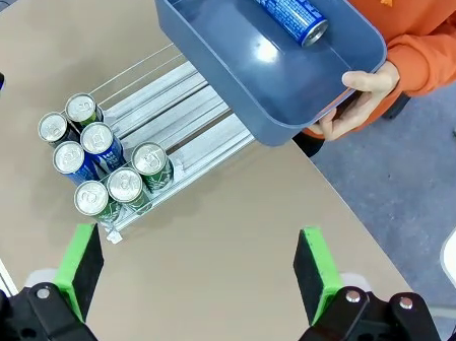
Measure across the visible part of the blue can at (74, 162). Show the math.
Physical span: about 5.7 cm
Endpoints: (56, 168), (91, 157)
Span in pixels = sqrt((91 - 56)^2 + (168 - 157)^2) = 37 px
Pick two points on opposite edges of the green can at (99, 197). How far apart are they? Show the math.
Physical span: about 4.8 cm
Endpoints: (90, 216), (105, 187)
Span in pixels = sqrt((105 - 90)^2 + (216 - 187)^2) = 33 px
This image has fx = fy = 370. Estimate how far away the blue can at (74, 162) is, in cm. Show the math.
Depth = focal length * physical span / span in pixels = 370 * 5.7 / 37 = 57.0 cm
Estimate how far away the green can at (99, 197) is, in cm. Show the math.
Depth = focal length * physical span / span in pixels = 370 * 4.8 / 33 = 53.8 cm
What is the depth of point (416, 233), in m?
1.469
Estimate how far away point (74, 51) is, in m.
0.769
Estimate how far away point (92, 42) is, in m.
0.775
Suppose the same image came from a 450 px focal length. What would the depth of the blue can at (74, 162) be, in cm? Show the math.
Depth = focal length * physical span / span in pixels = 450 * 5.7 / 37 = 69.3 cm
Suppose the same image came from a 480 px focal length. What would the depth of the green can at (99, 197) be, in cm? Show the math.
Depth = focal length * physical span / span in pixels = 480 * 4.8 / 33 = 69.8 cm
